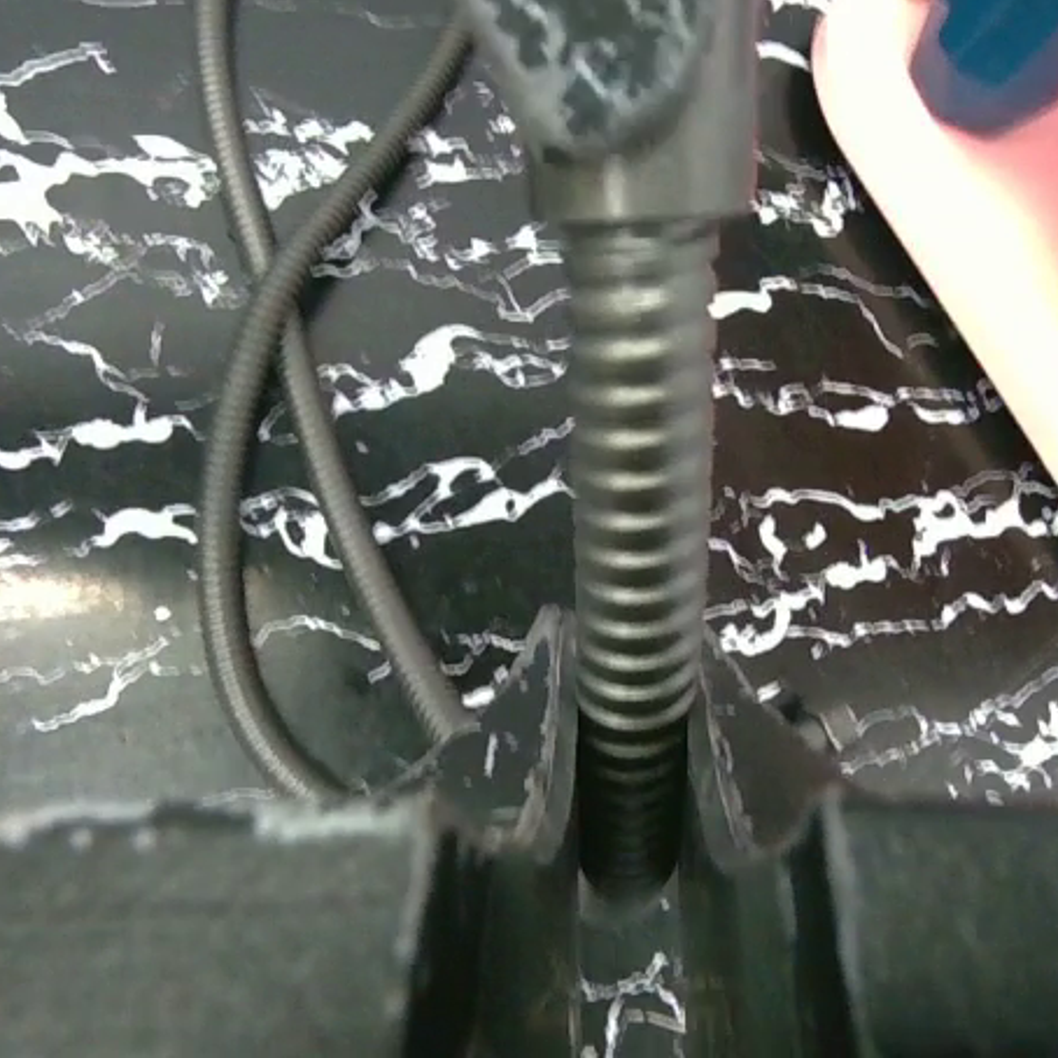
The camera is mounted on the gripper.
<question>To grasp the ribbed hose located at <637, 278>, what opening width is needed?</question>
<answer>Probably around 1.4 cm.</answer>
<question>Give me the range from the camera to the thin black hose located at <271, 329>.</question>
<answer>Its depth is about 31.2 cm.</answer>
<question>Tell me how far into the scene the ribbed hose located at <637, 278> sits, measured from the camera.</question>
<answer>Its depth is about 7.8 cm.</answer>
